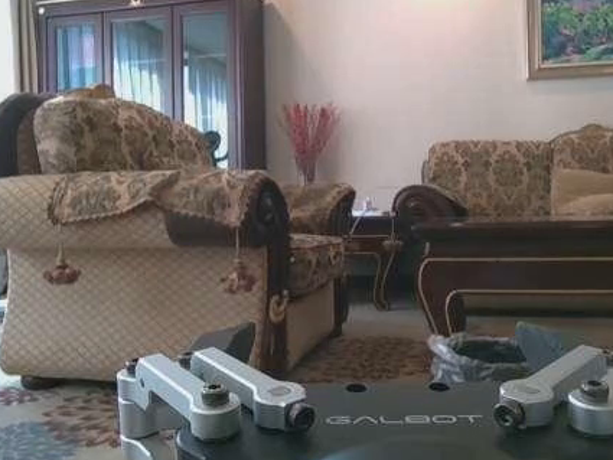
Prompt: For this image, determine the depth of point <160, 61>. Answer in meters. A rough figure will do.
Response: Depth: 3.8 meters.

Prompt: What's farther from the viewpoint: point <251, 215> or point <309, 22>?
Response: Point <309, 22> is the more distant one.

Prompt: Point <97, 167> or point <391, 257>, which one's closer?
Response: Point <97, 167> is the nearer one.

Prompt: Report the point-to-point distance between point <430, 166> and point <256, 91>. Answer in meters. A rough figure will do.
Response: I get 1.3 meters.

Prompt: please estimate depth for point <430, 166>
Answer in meters. A rough figure will do.
Response: It's roughly 3.4 meters from the lens.

